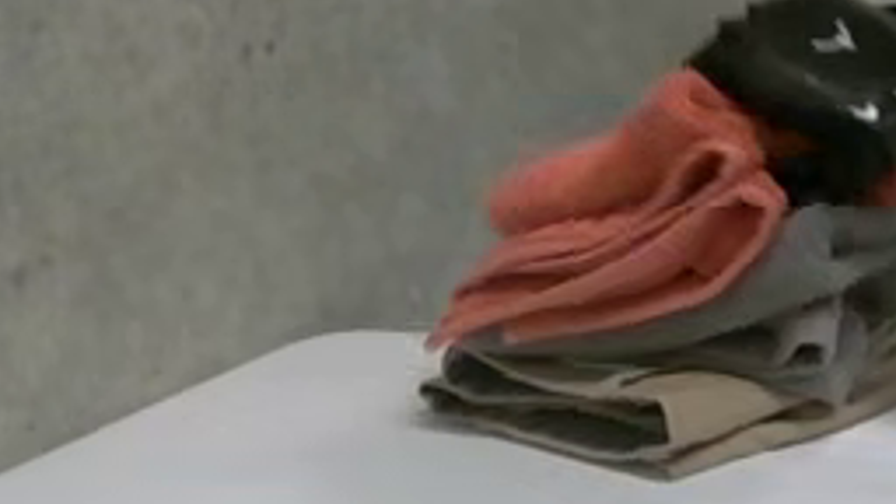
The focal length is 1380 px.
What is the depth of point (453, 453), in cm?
70.3
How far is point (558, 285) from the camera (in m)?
0.650
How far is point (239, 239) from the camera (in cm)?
94.6
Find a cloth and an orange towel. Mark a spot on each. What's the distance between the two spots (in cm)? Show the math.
Cloth: pixel (645, 421), depth ≈ 64.3 cm
Orange towel: pixel (631, 229), depth ≈ 62.4 cm
Difference across the image ≈ 9.1 cm
Depth difference = 64.3 − 62.4 = 1.9 cm
Distance = √(difference across the image² + depth difference²) = √(9.1² + 1.9²) = 9.3 cm
